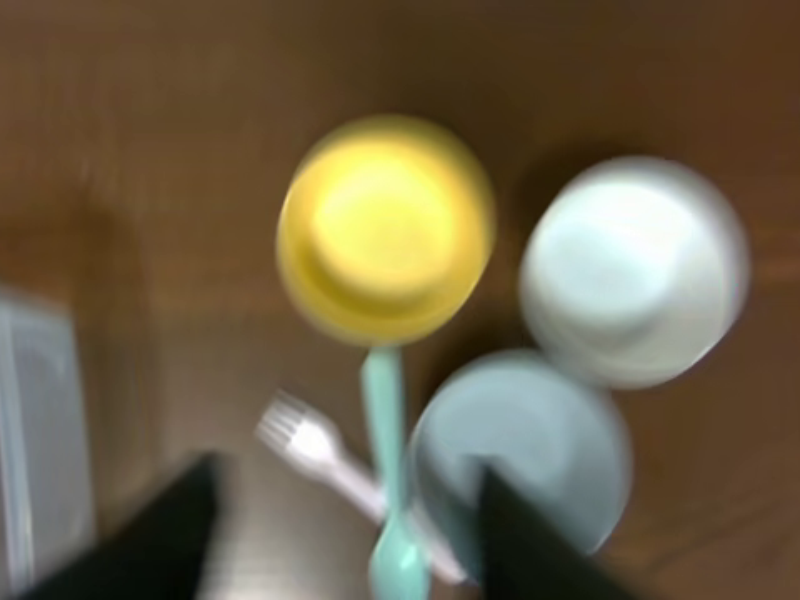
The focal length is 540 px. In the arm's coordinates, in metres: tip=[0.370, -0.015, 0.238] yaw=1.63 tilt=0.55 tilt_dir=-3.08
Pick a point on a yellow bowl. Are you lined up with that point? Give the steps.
Yellow bowl: pixel (387, 209)
Spot straight below the gripper: (343, 400)
Error right in the image ≈ 0.028 m
Error up in the image ≈ 0.124 m
Image right, in the arm's axes = (cos(yaw), sin(yaw)) = (cos(1.63), sin(1.63)) = (-0.059, 0.998)
Image up, in the arm's axes = (-sin(yaw), cos(yaw)) = (-0.998, -0.059)
Move = error right × image right + error up × image up = 0.028 × (-0.059, 0.998) + 0.124 × (-0.998, -0.059) = (-0.125, 0.021) m
Goal = tip + move = (0.370, -0.015) + (-0.125, 0.021) = (0.245, 0.006) m
Distance to move = √((-0.125)² + 0.021²) = 0.127 m
Lined up (within 0.02 m)? 0.127 ≥ 0.02, so no
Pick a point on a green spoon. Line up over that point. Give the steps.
Green spoon: pixel (399, 572)
Spot straight below the gripper: (343, 400)
Error right in the image ≈ 0.035 m
Error up in the image ≈ -0.104 m
Image right, in the arm's axes = (cos(yaw), sin(yaw)) = (cos(1.63), sin(1.63)) = (-0.059, 0.998)
Image up, in the arm's axes = (-sin(yaw), cos(yaw)) = (-0.998, -0.059)
Move = error right × image right + error up × image up = 0.035 × (-0.059, 0.998) + (-0.104) × (-0.998, -0.059) = (0.102, 0.041) m
Goal = tip + move = (0.370, -0.015) + (0.102, 0.041) = (0.472, 0.026) m
Distance to move = √(0.102² + 0.041²) = 0.110 m
Lined up already (within 0.02 m)? 0.110 ≥ 0.02, so no
